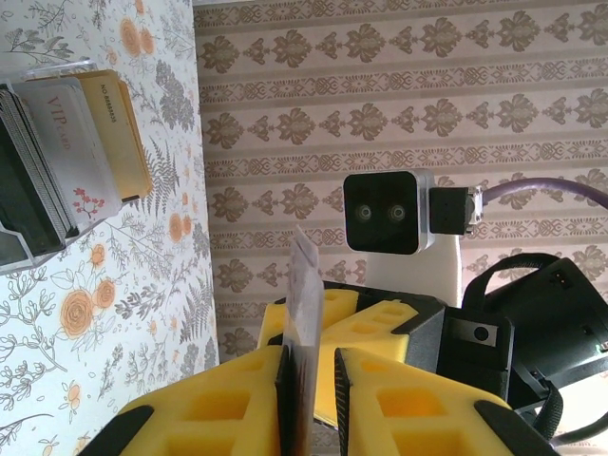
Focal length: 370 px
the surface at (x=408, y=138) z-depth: 68.2 centimetres
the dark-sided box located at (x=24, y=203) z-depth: 20.3 centimetres
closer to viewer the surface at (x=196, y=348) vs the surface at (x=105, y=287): The surface at (x=105, y=287)
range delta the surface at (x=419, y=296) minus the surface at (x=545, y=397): -5.4 centimetres
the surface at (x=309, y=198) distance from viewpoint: 70.6 centimetres
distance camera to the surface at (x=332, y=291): 17.0 centimetres
